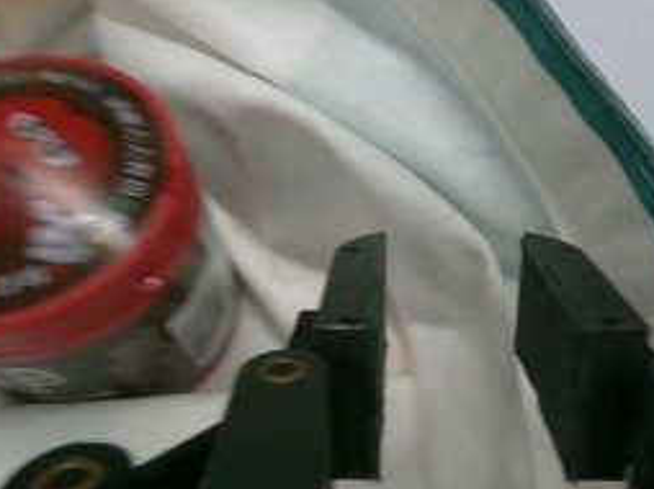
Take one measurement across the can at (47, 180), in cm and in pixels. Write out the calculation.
Physical span ≈ 7.5 cm
Edges: (47, 55), (47, 400)
Span in pixels = 400 − 55 = 345 px
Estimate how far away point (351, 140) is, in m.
0.136
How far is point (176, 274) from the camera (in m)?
0.115
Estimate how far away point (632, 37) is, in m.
0.259
